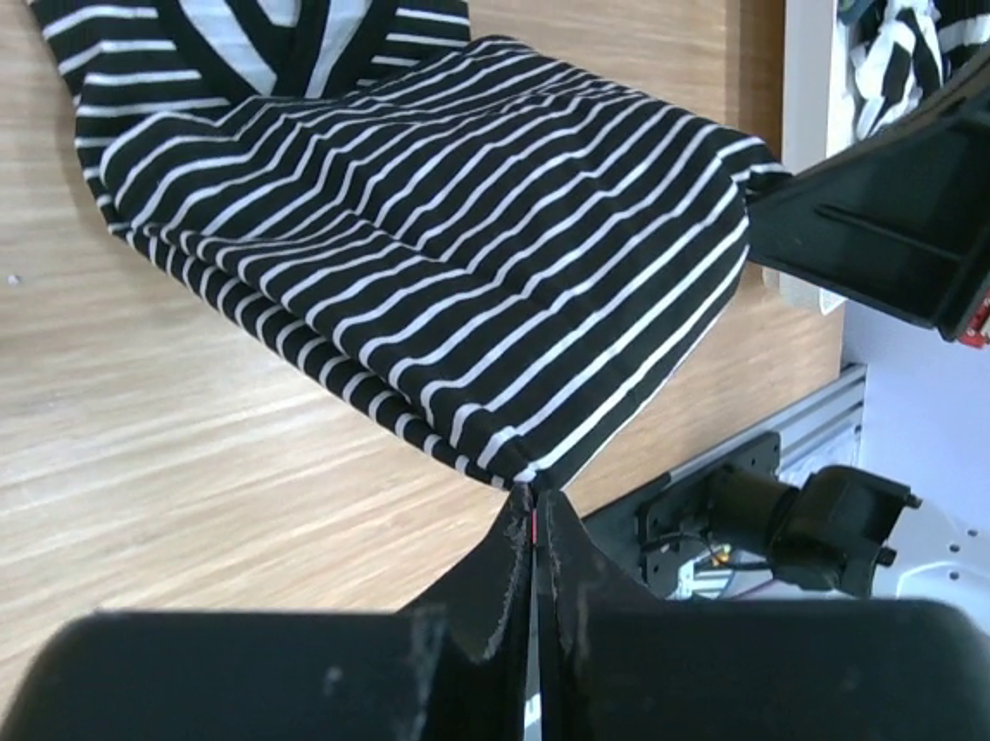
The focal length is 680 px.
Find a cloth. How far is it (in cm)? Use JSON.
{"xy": [488, 240], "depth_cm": 19.1}
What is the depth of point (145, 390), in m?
0.255
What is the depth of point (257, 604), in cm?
30.4
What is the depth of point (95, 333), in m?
0.239
